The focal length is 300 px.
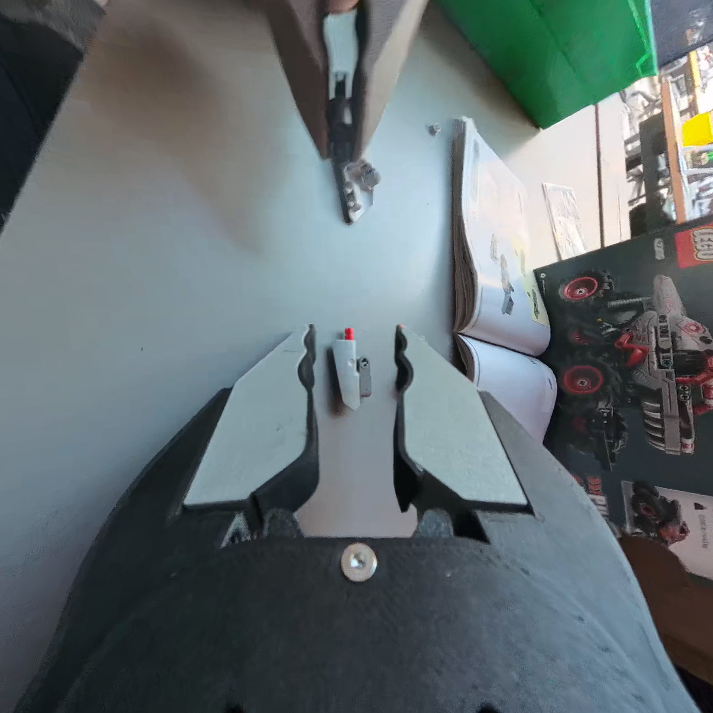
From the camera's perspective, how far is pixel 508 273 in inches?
10.41

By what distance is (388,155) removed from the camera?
210 millimetres

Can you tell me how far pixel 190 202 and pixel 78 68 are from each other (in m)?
0.055

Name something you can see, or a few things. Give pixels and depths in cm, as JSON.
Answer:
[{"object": "open instruction booklet", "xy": [497, 270], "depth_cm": 24.9}, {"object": "green bin", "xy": [540, 50], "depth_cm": 29.1}, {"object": "red pin", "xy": [349, 334], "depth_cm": 16.7}, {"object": "lego box", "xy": [636, 366], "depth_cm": 24.1}]

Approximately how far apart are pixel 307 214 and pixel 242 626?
17.1 cm

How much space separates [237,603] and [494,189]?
34.2cm

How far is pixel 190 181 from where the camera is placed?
0.132 meters

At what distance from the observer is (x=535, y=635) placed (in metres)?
0.042

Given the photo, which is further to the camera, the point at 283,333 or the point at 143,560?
the point at 283,333

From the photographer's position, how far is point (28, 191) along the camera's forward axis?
0.335 ft

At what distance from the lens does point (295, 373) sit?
0.101 metres

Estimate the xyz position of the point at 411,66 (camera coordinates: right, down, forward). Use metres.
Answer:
(0.043, -0.229, 0.236)

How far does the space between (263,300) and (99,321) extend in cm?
6.3

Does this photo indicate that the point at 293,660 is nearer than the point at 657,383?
Yes

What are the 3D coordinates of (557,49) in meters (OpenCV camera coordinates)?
(0.193, -0.296, 0.288)

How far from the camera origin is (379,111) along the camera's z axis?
0.365 ft

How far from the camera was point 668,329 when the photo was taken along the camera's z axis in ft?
0.749

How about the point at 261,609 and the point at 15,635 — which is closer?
the point at 261,609
